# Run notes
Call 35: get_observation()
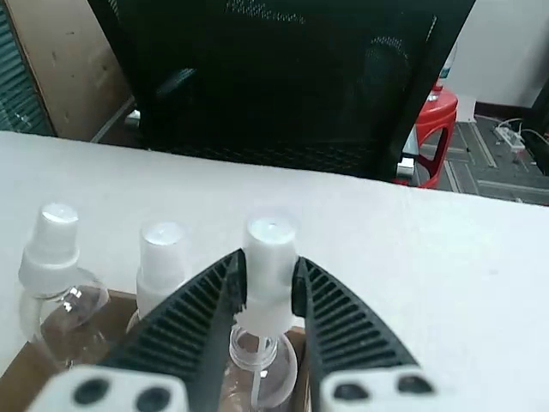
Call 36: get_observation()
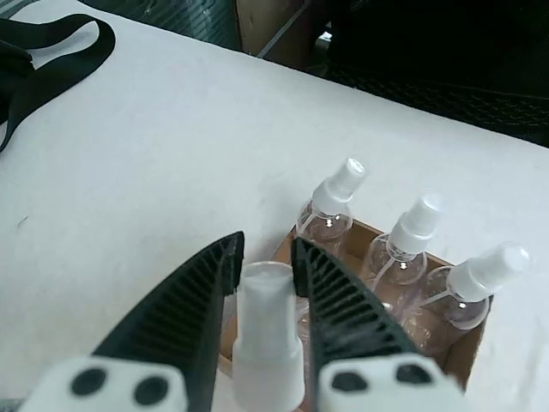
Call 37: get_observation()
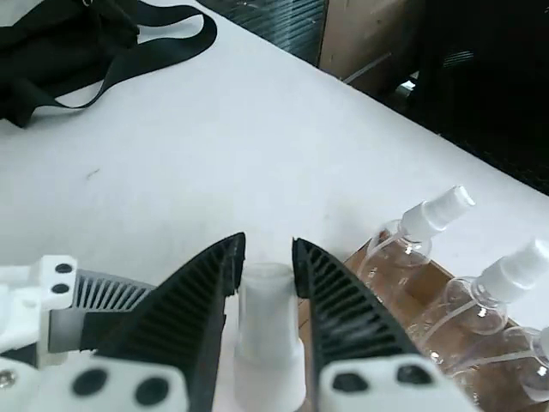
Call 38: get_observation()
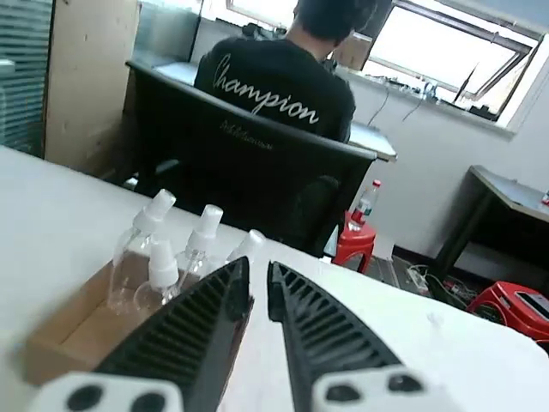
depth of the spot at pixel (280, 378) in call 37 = 5.7in.
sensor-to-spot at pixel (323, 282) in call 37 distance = 4.6in.
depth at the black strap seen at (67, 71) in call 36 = 23.0in.
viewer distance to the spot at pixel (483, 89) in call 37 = 22.8in.
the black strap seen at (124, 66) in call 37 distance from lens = 22.8in.
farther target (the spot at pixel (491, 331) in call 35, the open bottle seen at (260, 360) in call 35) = The spot at pixel (491, 331) in call 35.
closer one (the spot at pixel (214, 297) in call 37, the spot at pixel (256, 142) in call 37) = The spot at pixel (214, 297) in call 37.
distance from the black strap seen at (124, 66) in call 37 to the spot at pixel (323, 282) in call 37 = 22.6in.
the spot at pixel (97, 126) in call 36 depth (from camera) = 21.0in.
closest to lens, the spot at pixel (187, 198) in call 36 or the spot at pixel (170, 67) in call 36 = The spot at pixel (187, 198) in call 36.
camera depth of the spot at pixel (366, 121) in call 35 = 23.9in.
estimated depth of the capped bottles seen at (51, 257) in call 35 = 6.8in.
